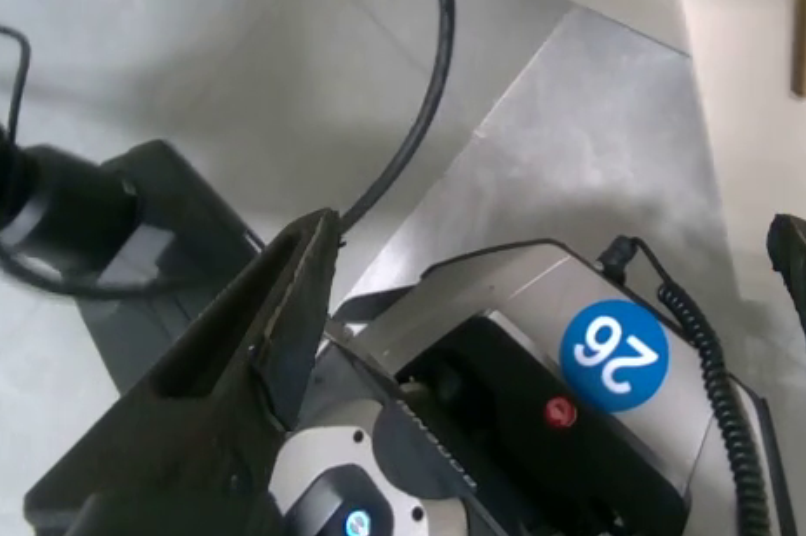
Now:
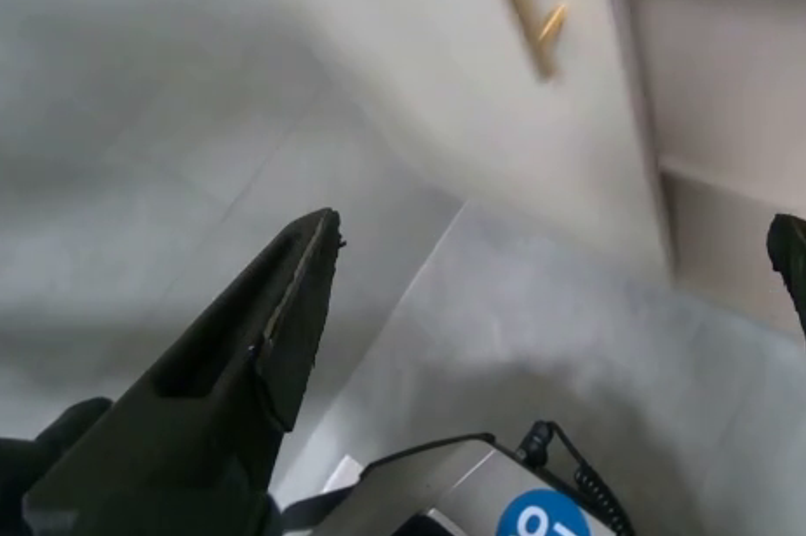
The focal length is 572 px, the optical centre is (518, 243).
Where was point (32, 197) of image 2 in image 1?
out of view
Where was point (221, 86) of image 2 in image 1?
out of view
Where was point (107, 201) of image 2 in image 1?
out of view
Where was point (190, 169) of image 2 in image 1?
out of view
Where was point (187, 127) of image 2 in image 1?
out of view
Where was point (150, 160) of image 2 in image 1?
out of view
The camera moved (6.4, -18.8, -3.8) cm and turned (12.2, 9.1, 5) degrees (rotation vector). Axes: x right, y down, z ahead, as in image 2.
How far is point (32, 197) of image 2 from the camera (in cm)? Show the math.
Match in image 1: out of view, so can't triangulate
Depth by eye ~ 51.0 cm
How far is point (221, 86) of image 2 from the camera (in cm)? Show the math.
Match in image 1: out of view, so can't triangulate
Depth by eye ~ 61.0 cm
